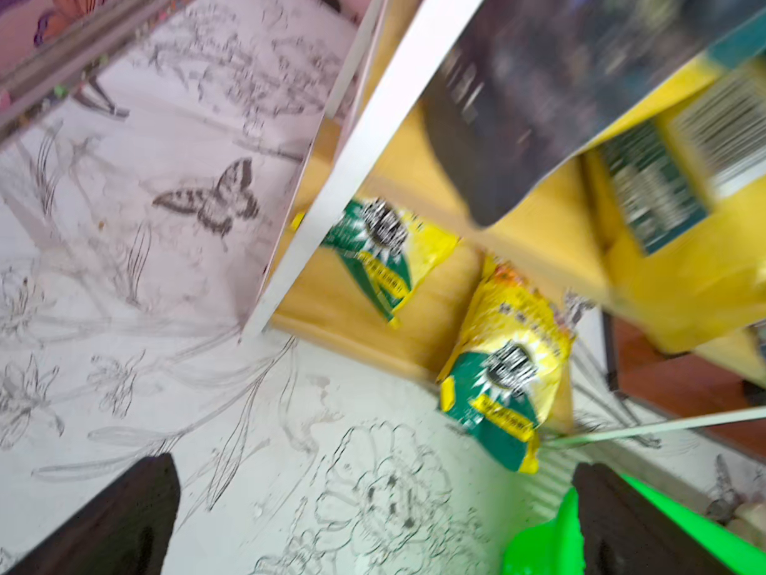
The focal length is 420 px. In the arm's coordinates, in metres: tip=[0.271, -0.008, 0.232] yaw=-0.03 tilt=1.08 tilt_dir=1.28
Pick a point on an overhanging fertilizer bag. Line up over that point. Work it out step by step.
Overhanging fertilizer bag: at (505, 367)
Where the gripper would land: (224, 508)
Error right in the picture ≈ 0.180 m
Error up in the picture ≈ 0.085 m
Picture right, in the arm's axes = (cos(yaw), sin(yaw)) = (cos(-0.03), sin(-0.03)) = (1.000, -0.030)
Picture up, in the arm's axes = (-sin(yaw), cos(yaw)) = (0.030, 1.000)
Move = error right * picture right + error up * picture up = 0.180 * (1.000, -0.030) + 0.085 * (0.030, 1.000) = (0.183, 0.080) m
Target = tip + move = (0.271, -0.008) + (0.183, 0.080) = (0.454, 0.072) m
Length of the move = sqrt(0.183^2 + 0.080^2) = 0.200 m
Lined up before moving (within 0.02 m)? 0.200 >= 0.02, so no
